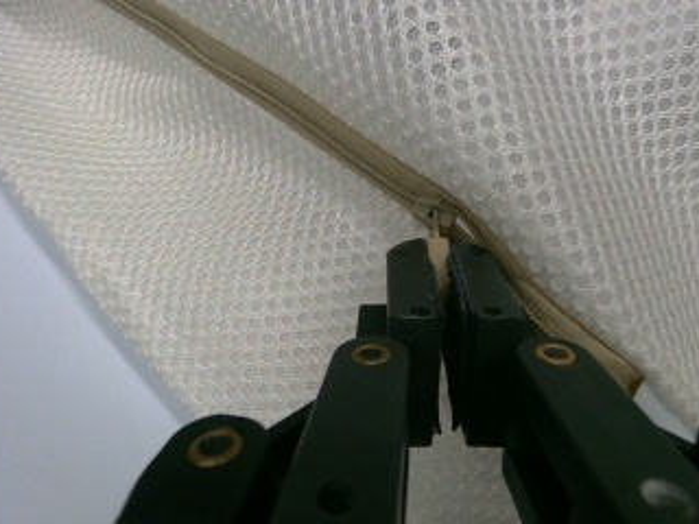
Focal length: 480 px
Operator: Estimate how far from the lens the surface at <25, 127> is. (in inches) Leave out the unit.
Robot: 6.9
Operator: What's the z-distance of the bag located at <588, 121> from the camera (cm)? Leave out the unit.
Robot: 10.5
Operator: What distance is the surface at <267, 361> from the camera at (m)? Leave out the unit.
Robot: 0.122
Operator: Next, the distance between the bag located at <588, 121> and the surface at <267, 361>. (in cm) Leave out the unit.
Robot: 9.7
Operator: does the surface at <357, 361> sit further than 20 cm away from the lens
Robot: no
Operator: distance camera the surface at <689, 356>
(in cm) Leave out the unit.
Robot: 11.1
